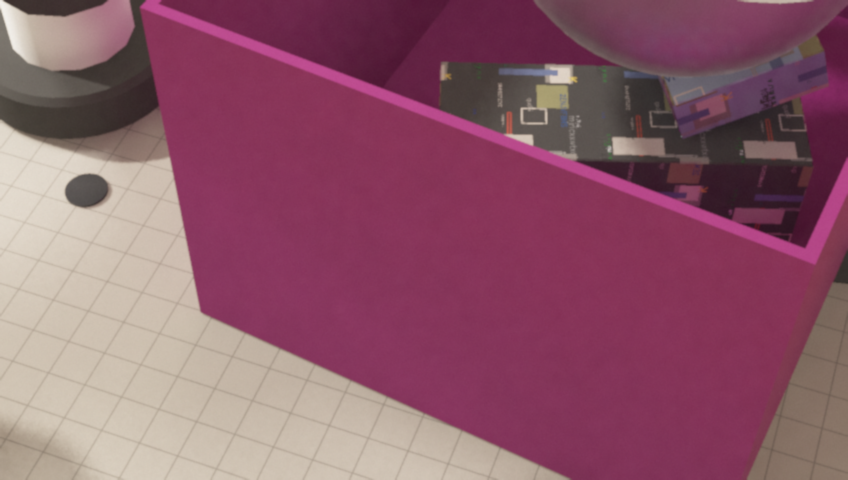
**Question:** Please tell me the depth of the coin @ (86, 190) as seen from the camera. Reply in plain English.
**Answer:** Looks like 83.8 centimetres.

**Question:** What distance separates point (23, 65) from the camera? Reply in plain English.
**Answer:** Roughly 85.7 centimetres.

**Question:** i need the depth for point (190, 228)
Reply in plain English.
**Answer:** Roughly 72.4 centimetres from the viewpoint.

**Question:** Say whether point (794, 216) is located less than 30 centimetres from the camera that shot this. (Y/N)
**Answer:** N

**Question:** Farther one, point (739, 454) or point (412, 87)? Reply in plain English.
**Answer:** Point (412, 87), I'd say.

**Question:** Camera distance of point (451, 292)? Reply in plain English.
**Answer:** Approximately 65.1 centimetres.

